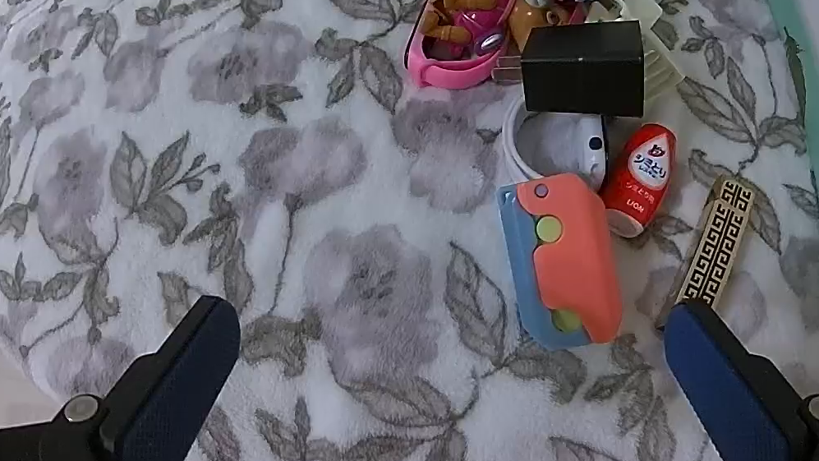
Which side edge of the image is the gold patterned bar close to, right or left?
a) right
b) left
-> a)
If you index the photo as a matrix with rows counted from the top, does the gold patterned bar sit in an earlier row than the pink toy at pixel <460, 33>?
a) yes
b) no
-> b)
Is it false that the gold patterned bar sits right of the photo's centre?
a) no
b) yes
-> a)
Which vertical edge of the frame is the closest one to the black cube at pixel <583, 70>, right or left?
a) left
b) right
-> b)
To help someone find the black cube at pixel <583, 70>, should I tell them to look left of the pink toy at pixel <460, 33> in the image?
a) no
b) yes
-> a)
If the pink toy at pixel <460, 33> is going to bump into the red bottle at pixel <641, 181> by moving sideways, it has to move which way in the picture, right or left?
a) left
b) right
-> b)
